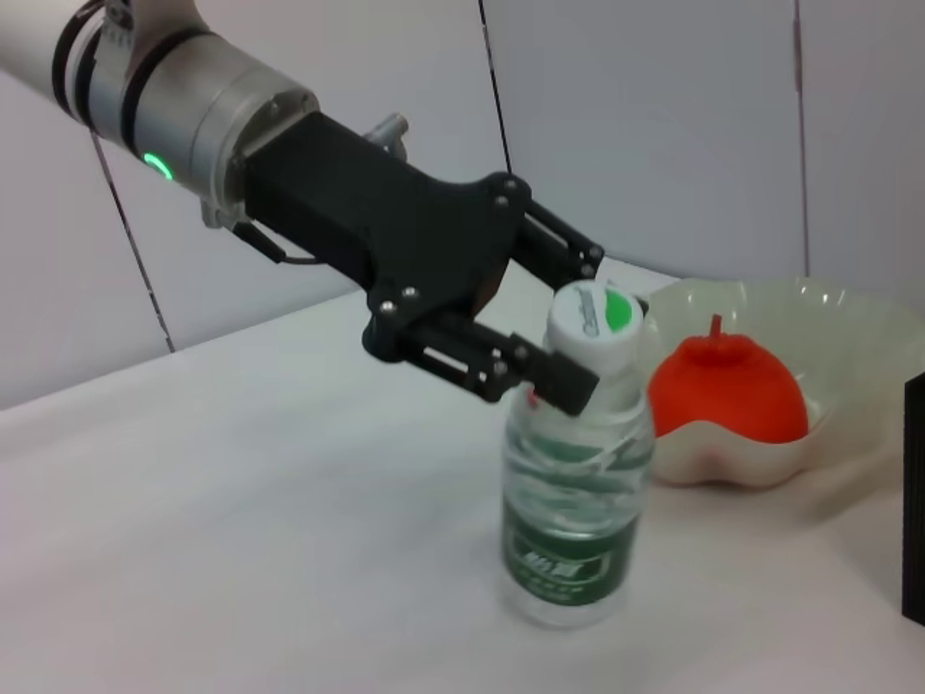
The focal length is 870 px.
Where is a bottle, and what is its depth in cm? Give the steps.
Position in the image: (577, 506)
Endpoints: (504, 441), (649, 467)
Apparent size = sqrt((649 - 504)^2 + (467 - 441)^2) = 147 px
True size: about 5.8 cm
Distance = focal length * true size / apparent size = 870 * 5.8 / 147 = 34.3 cm
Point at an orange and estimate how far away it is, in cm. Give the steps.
Position in the image: (723, 392)
Endpoints: (654, 374), (797, 382)
Apparent size = sqrt((797 - 654)^2 + (382 - 374)^2) = 143 px
True size: about 7.6 cm
Distance = focal length * true size / apparent size = 870 * 7.6 / 143 = 46.2 cm
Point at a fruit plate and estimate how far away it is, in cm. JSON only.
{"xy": [781, 310], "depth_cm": 58.6}
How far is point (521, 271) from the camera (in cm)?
89.5
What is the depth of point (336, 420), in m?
0.656
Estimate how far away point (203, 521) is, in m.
0.557
